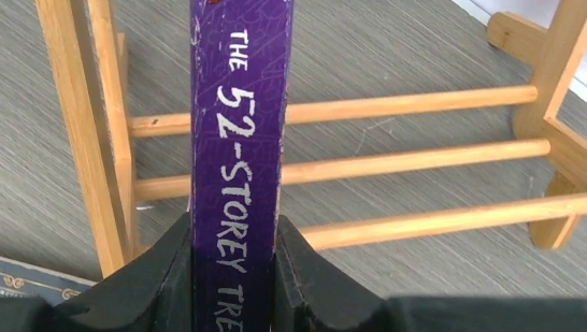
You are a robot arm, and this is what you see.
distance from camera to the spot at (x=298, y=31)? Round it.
41cm
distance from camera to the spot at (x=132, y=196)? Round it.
29cm
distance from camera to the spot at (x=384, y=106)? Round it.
37cm
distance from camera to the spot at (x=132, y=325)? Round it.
6cm
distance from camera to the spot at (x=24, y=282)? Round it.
29cm
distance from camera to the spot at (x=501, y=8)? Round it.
45cm
